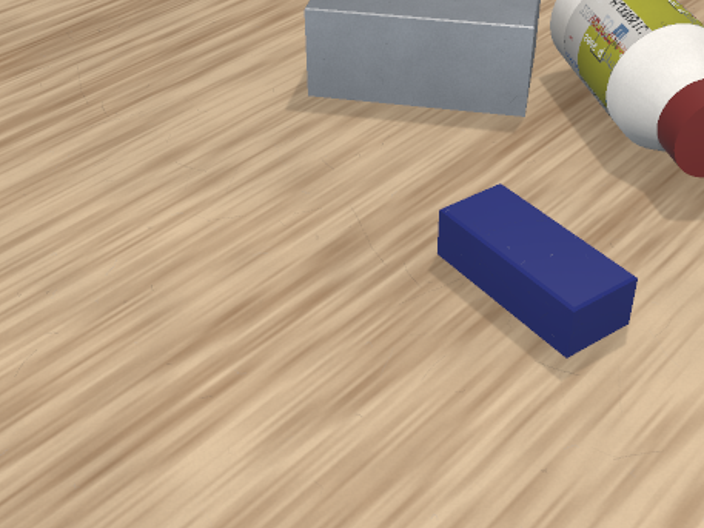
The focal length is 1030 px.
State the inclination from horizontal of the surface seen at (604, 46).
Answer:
63 deg
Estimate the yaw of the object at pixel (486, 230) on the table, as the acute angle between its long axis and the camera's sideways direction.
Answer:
55 deg
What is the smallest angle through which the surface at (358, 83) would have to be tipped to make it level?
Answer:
90 deg
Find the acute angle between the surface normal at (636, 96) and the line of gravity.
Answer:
77 deg
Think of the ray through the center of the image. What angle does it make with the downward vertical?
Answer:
51 deg
